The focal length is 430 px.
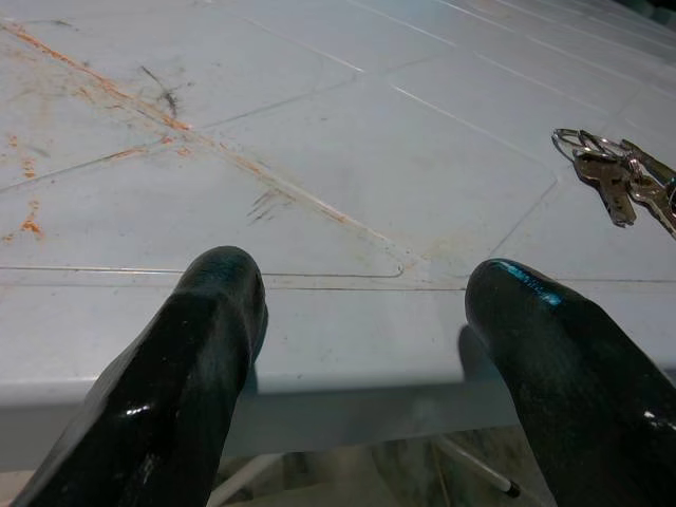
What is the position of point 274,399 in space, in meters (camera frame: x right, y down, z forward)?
(-0.016, 0.034, 0.099)

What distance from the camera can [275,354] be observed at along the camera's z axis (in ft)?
0.330

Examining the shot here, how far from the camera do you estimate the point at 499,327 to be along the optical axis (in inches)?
3.71

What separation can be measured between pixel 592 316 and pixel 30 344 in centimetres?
10.9

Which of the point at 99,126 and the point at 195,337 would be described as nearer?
the point at 195,337

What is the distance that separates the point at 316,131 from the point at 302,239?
2.55 inches

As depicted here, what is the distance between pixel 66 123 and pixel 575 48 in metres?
0.423

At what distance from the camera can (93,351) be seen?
9.1cm

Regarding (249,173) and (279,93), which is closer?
(249,173)

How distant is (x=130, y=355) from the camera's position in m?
0.064

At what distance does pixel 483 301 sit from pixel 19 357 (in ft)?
0.333

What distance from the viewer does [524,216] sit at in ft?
0.553

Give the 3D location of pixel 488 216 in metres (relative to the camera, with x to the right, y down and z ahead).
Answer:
(0.055, -0.014, 0.163)

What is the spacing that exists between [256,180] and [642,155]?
0.203m

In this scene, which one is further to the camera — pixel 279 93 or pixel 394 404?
pixel 279 93

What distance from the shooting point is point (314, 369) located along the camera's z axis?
0.100 metres

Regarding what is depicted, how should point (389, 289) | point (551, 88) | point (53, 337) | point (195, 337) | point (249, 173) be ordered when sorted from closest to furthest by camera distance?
1. point (195, 337)
2. point (53, 337)
3. point (389, 289)
4. point (249, 173)
5. point (551, 88)

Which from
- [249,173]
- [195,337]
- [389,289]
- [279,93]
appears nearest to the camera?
[195,337]

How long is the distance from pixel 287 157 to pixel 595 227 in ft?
0.417

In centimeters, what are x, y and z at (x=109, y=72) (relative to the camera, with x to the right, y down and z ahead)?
(-9.6, -7.4, 17.4)

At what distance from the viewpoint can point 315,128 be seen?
0.586ft

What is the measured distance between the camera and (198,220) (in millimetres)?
127

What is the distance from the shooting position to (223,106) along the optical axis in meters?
0.175
